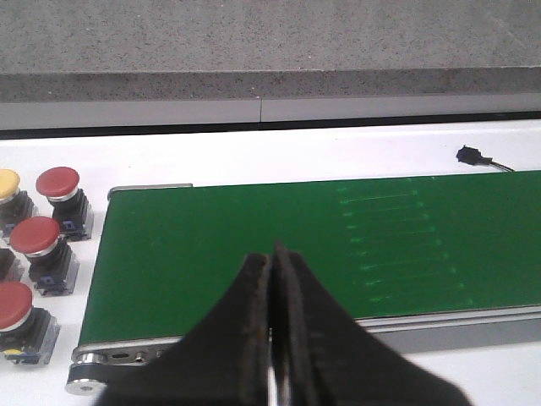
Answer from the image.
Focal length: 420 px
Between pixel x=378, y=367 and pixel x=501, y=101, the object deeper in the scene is pixel x=501, y=101.
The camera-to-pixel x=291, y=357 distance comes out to 8 cm.
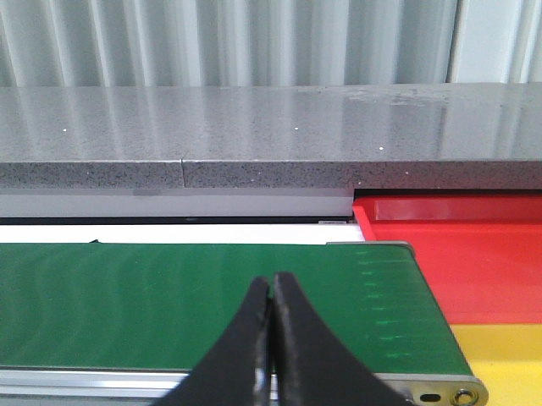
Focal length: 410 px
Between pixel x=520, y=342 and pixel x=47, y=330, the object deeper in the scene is pixel x=520, y=342.
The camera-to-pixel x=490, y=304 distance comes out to 39 cm.
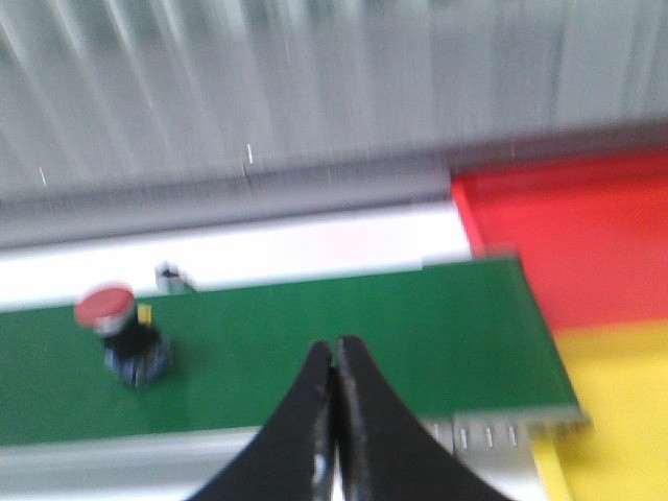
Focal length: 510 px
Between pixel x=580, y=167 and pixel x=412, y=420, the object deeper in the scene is pixel x=580, y=167.
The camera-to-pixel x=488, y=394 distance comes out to 32 cm.
